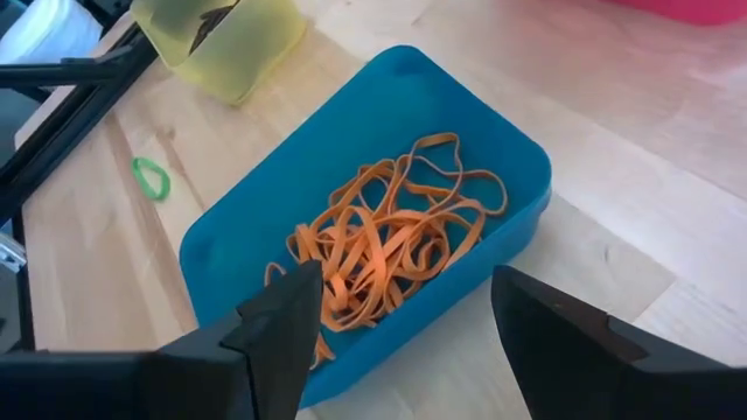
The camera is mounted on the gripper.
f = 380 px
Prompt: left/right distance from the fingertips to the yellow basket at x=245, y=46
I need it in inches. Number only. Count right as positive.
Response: -5.0

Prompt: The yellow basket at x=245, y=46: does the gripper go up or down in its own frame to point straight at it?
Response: up

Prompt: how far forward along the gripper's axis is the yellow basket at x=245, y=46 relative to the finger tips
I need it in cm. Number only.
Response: 27.3

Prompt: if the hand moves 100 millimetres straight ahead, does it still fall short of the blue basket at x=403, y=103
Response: yes

